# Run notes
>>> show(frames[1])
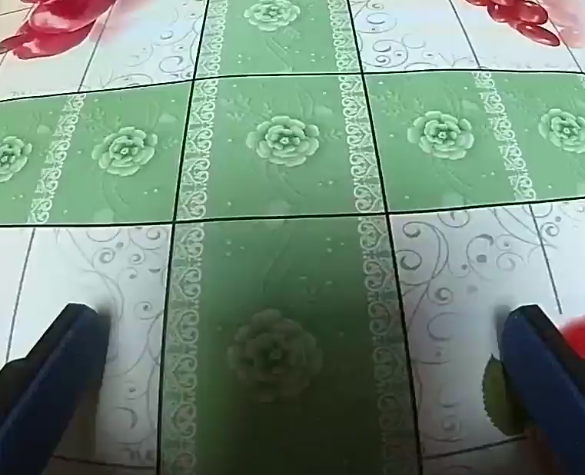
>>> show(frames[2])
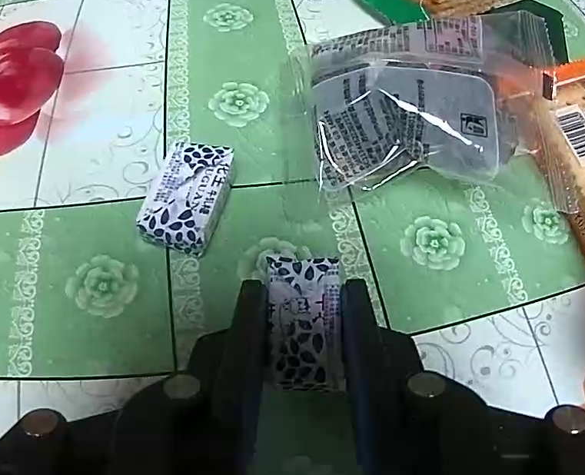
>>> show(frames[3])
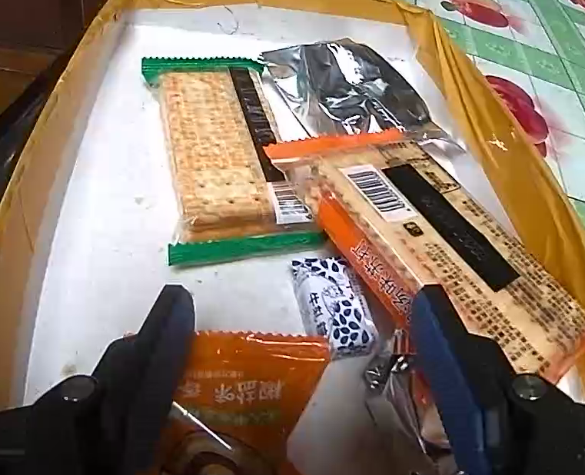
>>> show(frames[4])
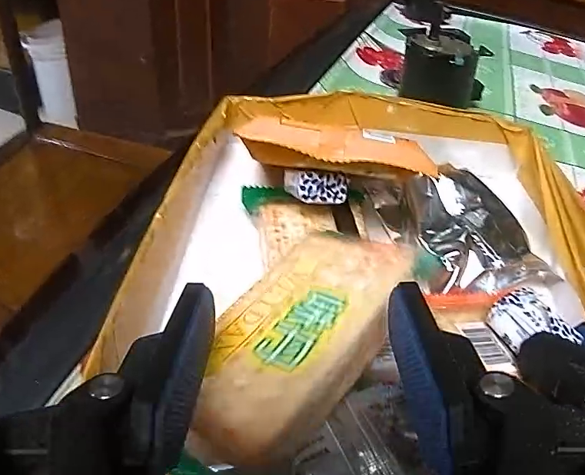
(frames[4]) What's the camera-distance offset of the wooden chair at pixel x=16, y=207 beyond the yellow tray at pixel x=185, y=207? Approx. 42.8 cm
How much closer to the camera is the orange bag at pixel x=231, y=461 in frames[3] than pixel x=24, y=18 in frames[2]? 8.2 cm
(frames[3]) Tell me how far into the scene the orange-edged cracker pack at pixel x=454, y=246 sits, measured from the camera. Approx. 14.2 cm
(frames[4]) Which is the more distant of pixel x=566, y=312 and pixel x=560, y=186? Pixel x=560, y=186
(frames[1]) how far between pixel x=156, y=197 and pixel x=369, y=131 Approx. 7.0 cm
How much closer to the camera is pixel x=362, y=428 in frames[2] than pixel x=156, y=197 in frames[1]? 6.0 cm
